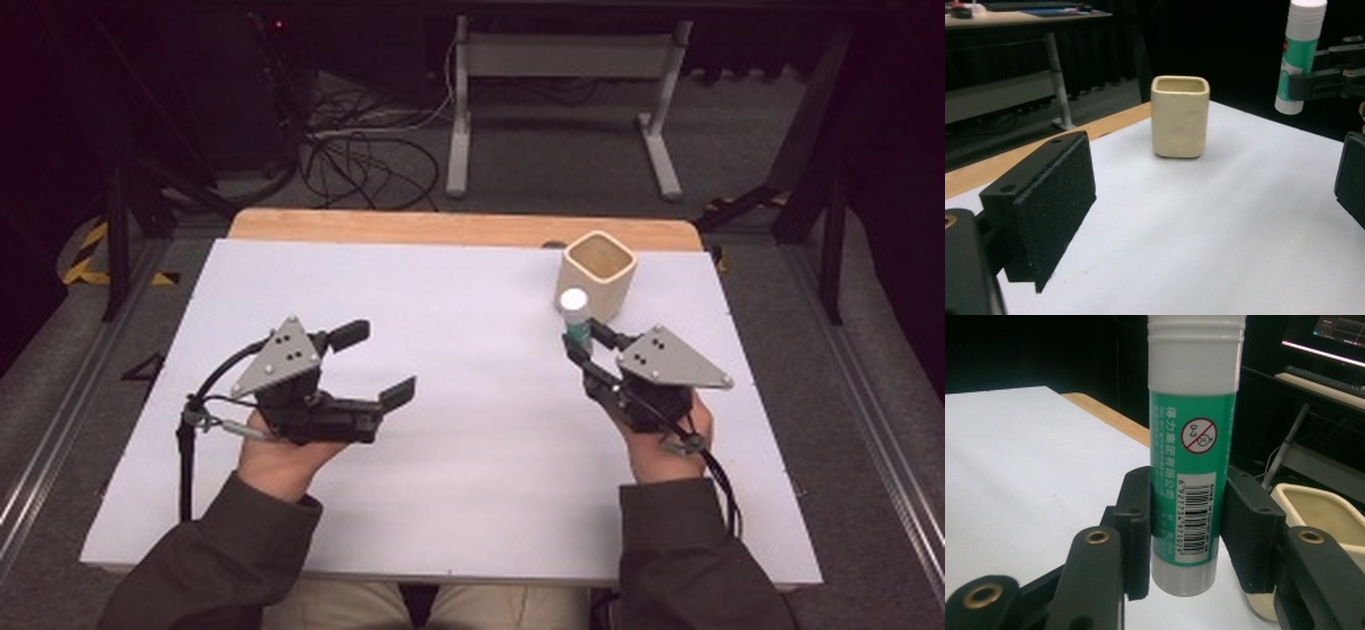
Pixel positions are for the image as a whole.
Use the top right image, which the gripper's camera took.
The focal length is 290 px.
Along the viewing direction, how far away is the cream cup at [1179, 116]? 399 mm
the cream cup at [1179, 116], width 78 mm
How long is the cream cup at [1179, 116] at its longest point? 129 mm
